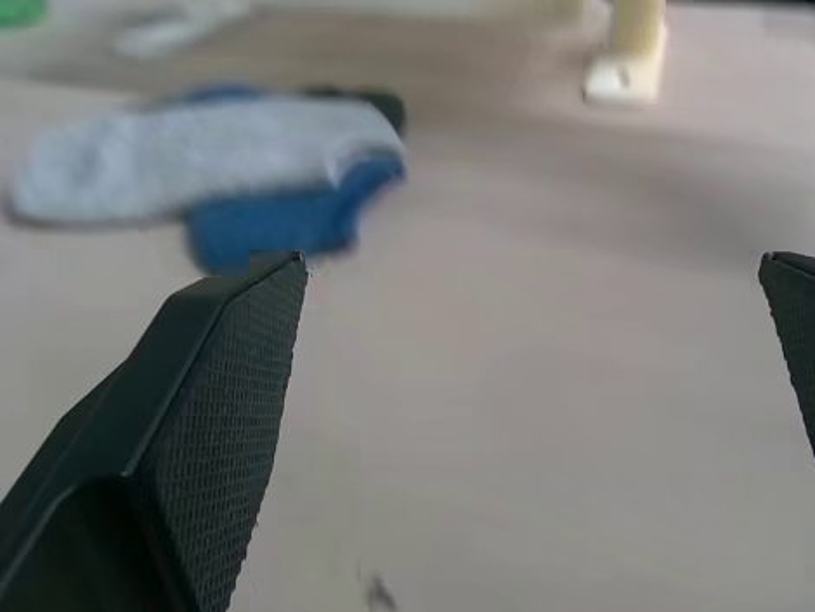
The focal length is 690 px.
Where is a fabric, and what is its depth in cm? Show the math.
Pixel: (130, 165)
Edge pixels: (12, 183), (392, 129)
Apparent size = √((392 - 12)² + (183 - 129)²) = 384 px
Physical size ≈ 19.2 cm
Depth = focal length × physical size / apparent size = 690 × 19.2 / 384 = 34.5 cm
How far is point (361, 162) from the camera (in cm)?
32.6
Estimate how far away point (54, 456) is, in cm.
5.8
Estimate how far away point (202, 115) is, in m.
0.349
